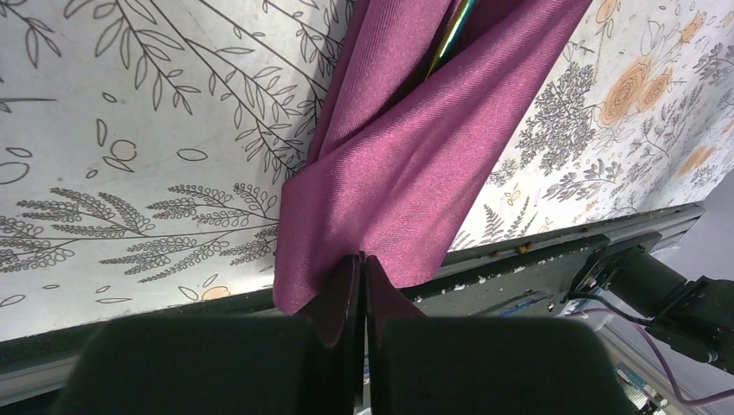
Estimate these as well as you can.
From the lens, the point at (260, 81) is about 103 millimetres away.
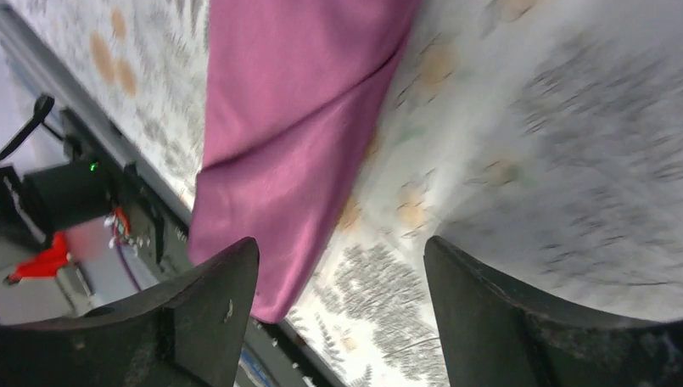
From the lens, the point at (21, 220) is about 308 millimetres away.
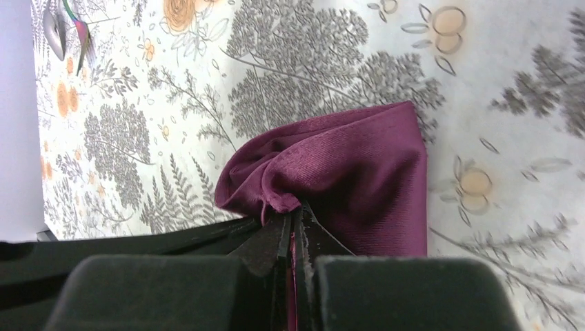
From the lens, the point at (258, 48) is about 165 millimetres away.
